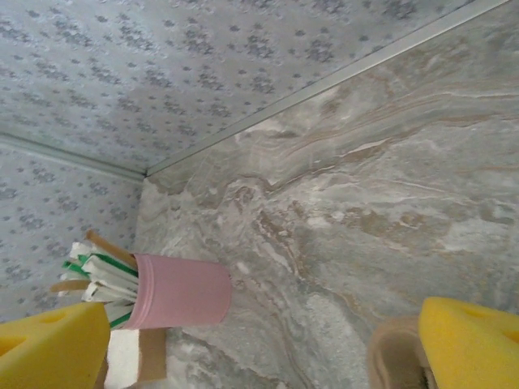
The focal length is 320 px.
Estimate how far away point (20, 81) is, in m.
0.547
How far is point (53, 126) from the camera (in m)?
0.697
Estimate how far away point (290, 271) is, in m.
0.438
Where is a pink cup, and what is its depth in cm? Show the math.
Pixel: (182, 292)
Edge pixels: (175, 326), (184, 259)
Size in pixels = √((184 - 175)² + (326 - 259)²) = 68 px
Actual size ≈ 9.8 cm
Depth = focal length · actual size / size in pixels = 320 · 9.8 / 68 = 46.1 cm
